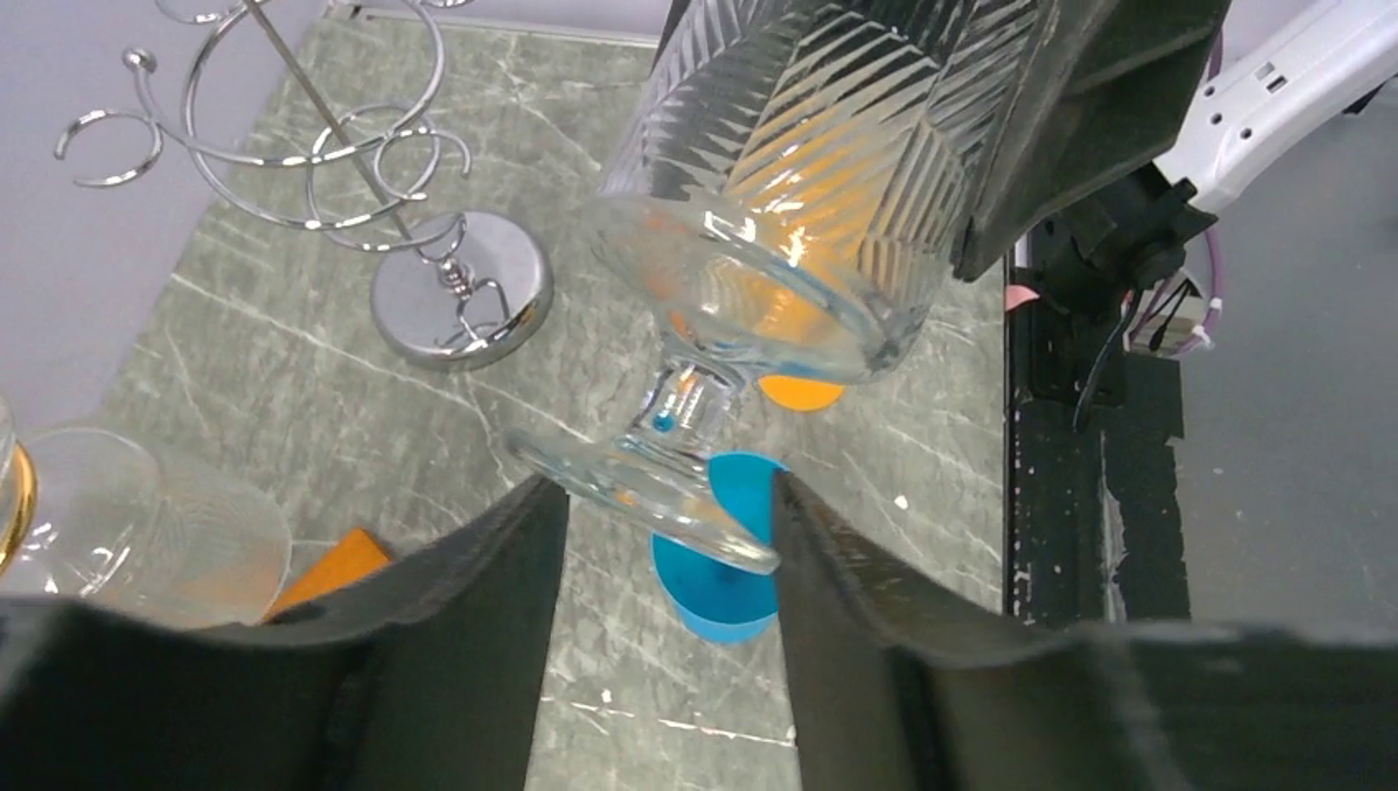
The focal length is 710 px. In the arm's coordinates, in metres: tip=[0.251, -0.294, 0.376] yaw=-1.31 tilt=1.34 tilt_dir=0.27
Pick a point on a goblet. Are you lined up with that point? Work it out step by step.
Goblet: pixel (778, 206)
Going straight down, the gripper lands at: (668, 483)
Offset right in the image ≈ 0.020 m
Offset up in the image ≈ 0.026 m
Image right, in the arm's axes = (cos(yaw), sin(yaw)) = (cos(-1.31), sin(-1.31)) = (0.258, -0.966)
Image up, in the arm's axes = (-sin(yaw), cos(yaw)) = (0.966, 0.258)
Move = offset right × image right + offset up × image up = 0.020 × (0.258, -0.966) + 0.026 × (0.966, 0.258) = (0.030, -0.013) m
Goal = tip + move = (0.251, -0.294) + (0.030, -0.013) = (0.281, -0.307) m
Distance to move = √(0.030² + (-0.013)²) = 0.033 m
Lined up (within 0.02 m)? 0.033 ≥ 0.02, so no
